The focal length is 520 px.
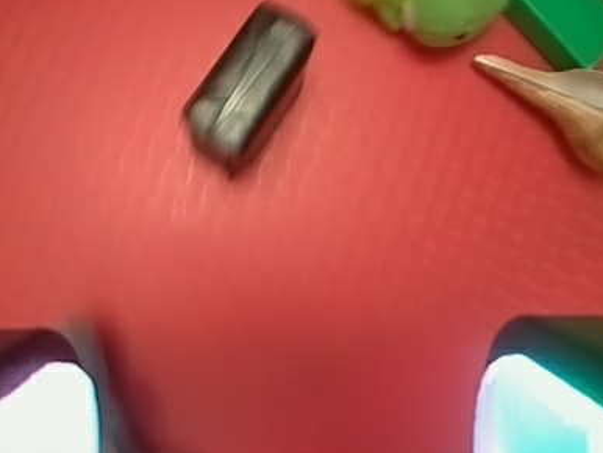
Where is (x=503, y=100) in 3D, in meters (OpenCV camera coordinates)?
(0.084, -0.052, 0.212)

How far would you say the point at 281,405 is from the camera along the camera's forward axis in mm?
201

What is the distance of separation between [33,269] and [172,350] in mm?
61

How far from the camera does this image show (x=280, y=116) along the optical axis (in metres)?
0.191

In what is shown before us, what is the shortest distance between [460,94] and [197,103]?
11.3 cm

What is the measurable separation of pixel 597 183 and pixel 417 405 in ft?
0.389

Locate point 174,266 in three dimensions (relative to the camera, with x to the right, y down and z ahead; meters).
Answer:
(-0.049, 0.015, 0.197)

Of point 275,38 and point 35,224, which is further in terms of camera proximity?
point 35,224

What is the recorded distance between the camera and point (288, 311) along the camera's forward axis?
202 mm

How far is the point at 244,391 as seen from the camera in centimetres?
20.0

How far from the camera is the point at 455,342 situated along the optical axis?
210 millimetres

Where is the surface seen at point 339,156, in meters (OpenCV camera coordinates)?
(0.015, -0.027, 0.205)

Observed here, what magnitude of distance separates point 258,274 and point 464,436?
10.4cm

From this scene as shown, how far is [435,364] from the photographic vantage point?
209 mm

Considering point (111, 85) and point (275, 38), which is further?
point (111, 85)

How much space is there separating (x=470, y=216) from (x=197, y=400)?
0.129 m

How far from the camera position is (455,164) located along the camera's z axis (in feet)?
0.691

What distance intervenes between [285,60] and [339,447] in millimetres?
145

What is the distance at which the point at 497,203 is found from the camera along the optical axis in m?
0.213

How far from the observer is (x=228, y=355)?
199mm

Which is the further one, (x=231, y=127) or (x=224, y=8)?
(x=224, y=8)
